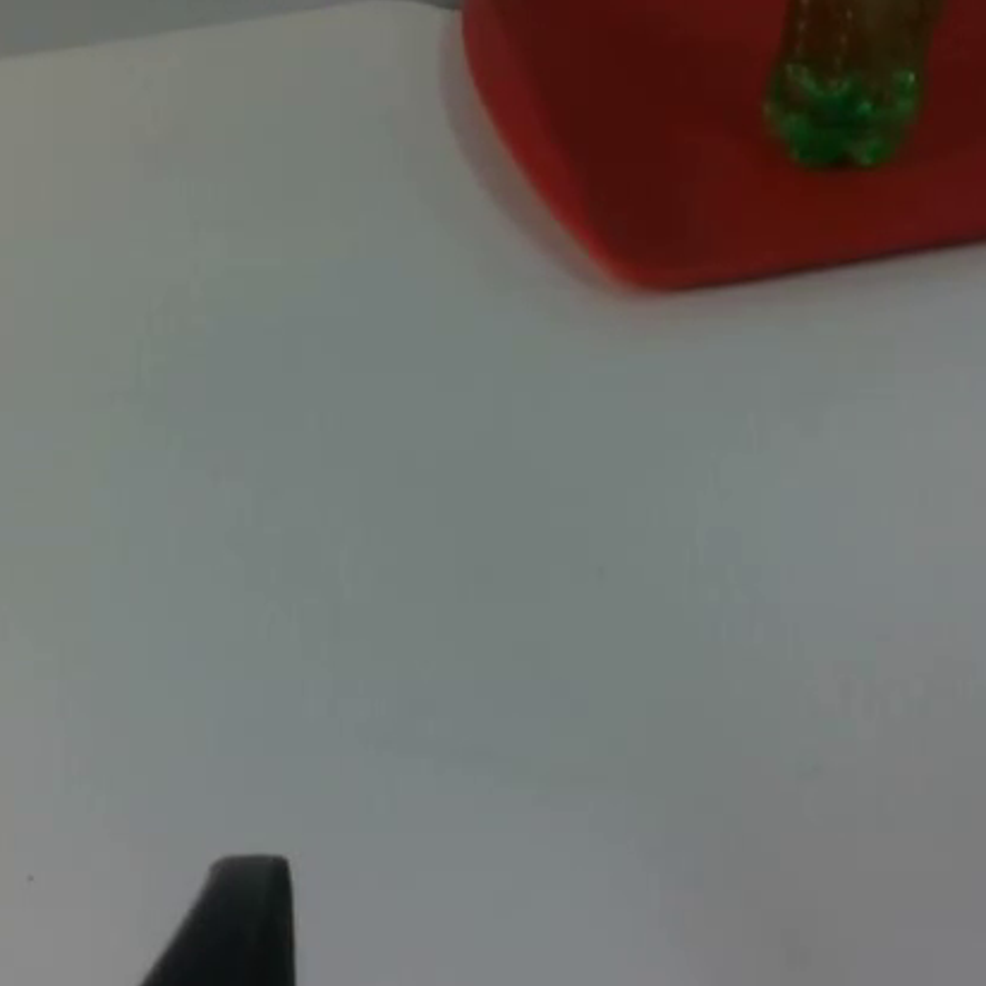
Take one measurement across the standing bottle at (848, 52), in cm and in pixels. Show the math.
Actual size ≈ 5.9 cm
Opposite edges: (782, 38), (922, 68)
Size in pixels = √((922 - 782)² + (68 - 38)²) = 143 px
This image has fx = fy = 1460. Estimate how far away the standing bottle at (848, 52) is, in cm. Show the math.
Depth = focal length · actual size / size in pixels = 1460 · 5.9 / 143 = 60.2 cm
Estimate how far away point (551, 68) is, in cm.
68.8
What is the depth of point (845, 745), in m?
0.463
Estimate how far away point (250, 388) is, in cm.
57.6
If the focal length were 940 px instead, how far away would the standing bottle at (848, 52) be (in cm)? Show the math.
Depth = focal length · actual size / size in pixels = 940 · 5.9 / 143 = 38.8 cm
